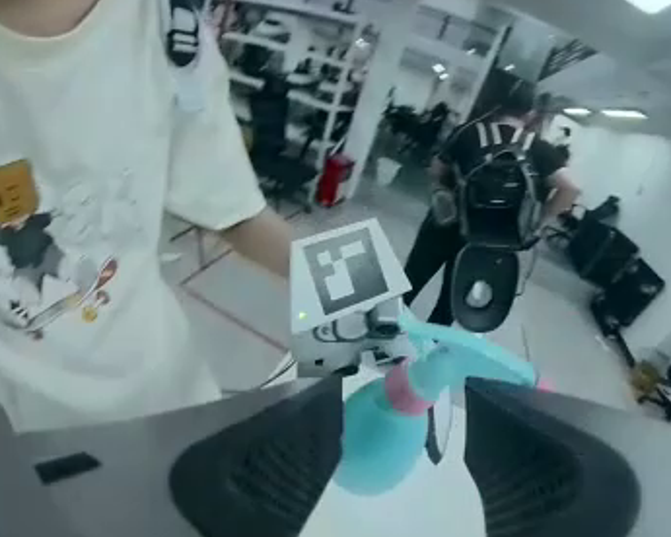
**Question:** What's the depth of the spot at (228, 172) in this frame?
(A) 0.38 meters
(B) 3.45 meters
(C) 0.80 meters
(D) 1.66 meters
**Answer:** (A)

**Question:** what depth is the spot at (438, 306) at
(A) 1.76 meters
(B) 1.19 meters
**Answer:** (A)

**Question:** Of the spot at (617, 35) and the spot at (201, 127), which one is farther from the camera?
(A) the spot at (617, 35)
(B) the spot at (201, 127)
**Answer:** (A)

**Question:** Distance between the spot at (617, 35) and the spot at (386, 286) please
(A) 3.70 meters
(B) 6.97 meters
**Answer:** (A)

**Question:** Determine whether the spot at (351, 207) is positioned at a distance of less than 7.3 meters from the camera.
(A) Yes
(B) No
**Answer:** (A)

